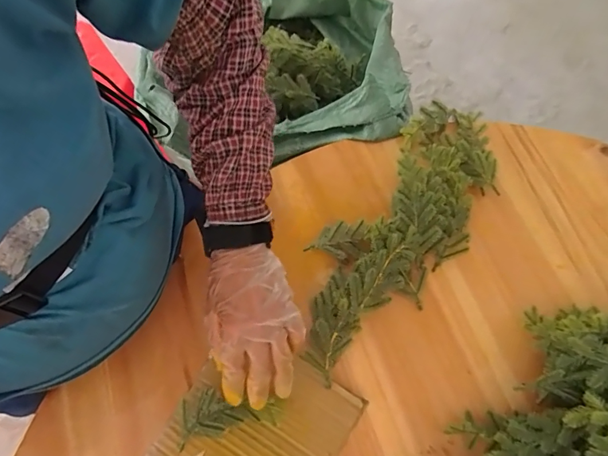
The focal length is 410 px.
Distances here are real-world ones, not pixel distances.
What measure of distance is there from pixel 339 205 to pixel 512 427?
0.310 m

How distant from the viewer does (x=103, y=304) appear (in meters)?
0.342

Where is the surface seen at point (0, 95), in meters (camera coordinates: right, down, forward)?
(-0.132, -0.058, 0.178)

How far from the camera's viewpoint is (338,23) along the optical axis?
1045mm

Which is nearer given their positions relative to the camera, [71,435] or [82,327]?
[82,327]

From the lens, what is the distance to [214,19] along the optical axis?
1.044 feet

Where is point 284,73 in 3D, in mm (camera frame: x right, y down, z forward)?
(-34, -271, 714)

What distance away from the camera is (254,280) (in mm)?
384

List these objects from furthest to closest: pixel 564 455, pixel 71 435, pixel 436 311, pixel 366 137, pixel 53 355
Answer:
pixel 366 137 > pixel 436 311 > pixel 71 435 > pixel 564 455 > pixel 53 355

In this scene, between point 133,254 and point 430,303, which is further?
point 430,303

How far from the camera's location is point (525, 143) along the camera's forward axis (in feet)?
1.978

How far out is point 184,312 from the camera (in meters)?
0.479

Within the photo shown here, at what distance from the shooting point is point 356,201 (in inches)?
21.44

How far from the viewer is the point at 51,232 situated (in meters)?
0.242

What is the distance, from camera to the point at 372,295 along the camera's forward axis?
1.493ft

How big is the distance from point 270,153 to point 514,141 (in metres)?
0.404

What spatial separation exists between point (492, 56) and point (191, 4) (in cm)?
165.5

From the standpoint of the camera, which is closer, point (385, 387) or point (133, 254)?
point (133, 254)

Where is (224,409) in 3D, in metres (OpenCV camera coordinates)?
(-0.081, 0.185, 0.415)

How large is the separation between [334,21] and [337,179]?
67.0 centimetres

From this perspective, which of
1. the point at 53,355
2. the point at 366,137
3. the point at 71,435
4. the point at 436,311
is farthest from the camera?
the point at 366,137

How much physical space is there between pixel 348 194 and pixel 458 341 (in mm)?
228

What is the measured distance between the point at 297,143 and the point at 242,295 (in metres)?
0.333
